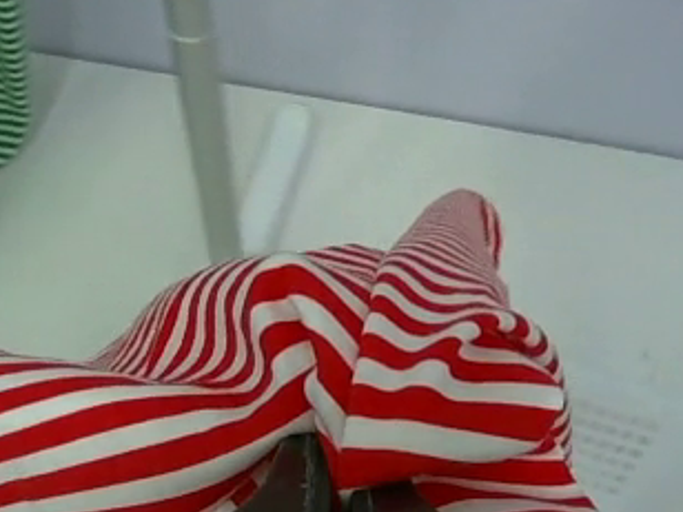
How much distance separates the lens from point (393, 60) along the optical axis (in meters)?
0.729

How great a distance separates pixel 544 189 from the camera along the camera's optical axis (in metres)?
0.732

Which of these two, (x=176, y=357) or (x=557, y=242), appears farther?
(x=557, y=242)

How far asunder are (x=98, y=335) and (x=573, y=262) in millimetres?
369

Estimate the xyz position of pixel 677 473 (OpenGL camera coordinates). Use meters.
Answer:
(0.206, -0.133, -0.520)

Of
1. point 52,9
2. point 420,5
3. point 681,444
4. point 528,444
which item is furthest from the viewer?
point 52,9

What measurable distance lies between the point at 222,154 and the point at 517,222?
11.43 inches

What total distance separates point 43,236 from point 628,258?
46.2 centimetres

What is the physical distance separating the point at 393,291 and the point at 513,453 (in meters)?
0.032

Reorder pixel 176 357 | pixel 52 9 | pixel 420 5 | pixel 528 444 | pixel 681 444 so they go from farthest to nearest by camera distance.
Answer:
pixel 52 9 → pixel 420 5 → pixel 681 444 → pixel 176 357 → pixel 528 444

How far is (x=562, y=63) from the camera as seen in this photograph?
0.702m

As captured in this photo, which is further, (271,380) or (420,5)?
(420,5)

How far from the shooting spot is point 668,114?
72.6 cm

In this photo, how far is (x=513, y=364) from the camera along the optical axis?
0.126m

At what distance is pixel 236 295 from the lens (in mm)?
147

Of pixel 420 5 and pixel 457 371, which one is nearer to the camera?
pixel 457 371

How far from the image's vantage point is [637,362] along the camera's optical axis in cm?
64.1

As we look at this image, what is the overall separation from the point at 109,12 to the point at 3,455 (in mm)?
668

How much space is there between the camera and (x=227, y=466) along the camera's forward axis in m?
0.126

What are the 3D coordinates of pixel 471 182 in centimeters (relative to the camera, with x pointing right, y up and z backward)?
(10.8, 6.0, -73.2)

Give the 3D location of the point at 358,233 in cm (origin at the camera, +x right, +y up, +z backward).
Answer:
(1.3, 1.7, -69.5)

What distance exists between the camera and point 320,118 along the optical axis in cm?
76.2

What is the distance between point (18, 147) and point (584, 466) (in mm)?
501
